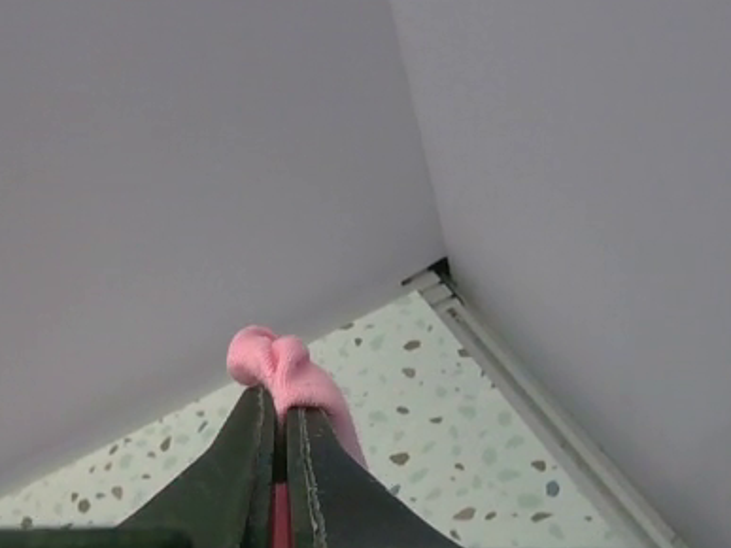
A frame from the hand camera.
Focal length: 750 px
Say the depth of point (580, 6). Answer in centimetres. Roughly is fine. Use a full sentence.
The camera sees point (580, 6) at a depth of 47 centimetres.
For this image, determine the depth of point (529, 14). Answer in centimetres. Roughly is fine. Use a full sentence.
Along the camera's viewing axis, point (529, 14) is 52 centimetres out.
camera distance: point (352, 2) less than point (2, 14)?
No
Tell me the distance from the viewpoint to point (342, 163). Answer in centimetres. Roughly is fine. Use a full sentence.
The picture puts point (342, 163) at a depth of 81 centimetres.
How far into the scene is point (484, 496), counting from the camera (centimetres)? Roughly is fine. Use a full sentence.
The range from the camera to point (484, 496) is 68 centimetres.
